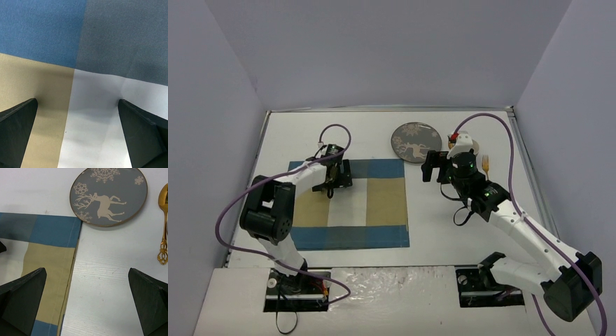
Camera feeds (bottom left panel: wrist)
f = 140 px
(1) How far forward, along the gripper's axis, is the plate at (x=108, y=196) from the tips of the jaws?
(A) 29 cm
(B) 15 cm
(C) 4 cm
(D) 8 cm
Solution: (A) 29 cm
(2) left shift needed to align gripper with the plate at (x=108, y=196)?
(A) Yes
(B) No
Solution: (B) No
